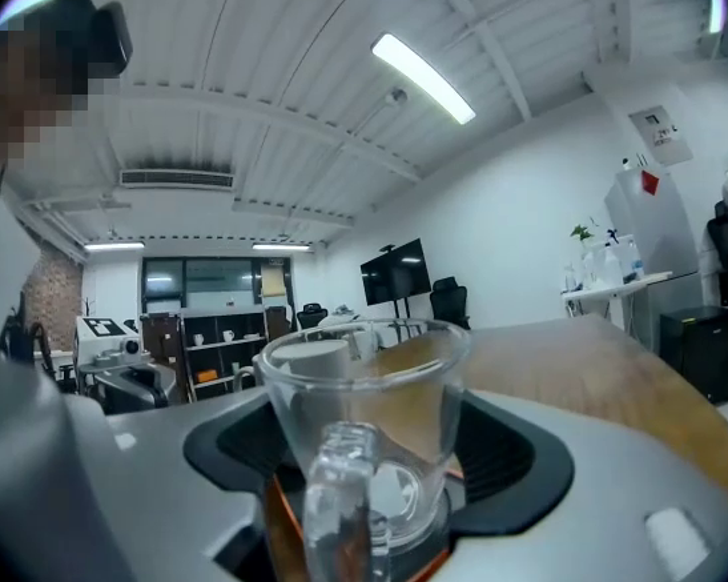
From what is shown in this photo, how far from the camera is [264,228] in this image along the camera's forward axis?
13.364 ft

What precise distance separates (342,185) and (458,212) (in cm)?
191.8

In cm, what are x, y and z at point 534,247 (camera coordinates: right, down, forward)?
(188.9, -49.7, 179.3)

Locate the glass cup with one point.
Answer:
(365, 409)

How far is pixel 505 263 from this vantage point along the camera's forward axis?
6.795 feet

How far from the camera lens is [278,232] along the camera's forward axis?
4.374 metres

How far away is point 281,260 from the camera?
4955 mm

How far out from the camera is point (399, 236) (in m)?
3.327

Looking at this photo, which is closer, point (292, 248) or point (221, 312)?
point (221, 312)

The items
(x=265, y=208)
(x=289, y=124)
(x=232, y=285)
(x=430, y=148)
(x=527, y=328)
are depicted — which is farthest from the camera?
(x=232, y=285)

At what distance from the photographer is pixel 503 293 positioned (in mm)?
2093

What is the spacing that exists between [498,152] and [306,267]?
459.9 cm

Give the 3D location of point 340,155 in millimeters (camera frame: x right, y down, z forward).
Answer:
(-337, -1860, 2445)

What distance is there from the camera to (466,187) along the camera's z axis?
238.1 centimetres

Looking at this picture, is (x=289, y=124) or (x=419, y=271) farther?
(x=419, y=271)

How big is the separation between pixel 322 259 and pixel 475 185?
4.021 m

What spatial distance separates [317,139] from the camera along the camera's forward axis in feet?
6.989

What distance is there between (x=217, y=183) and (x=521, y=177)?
3.768m

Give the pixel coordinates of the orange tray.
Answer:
(292, 542)
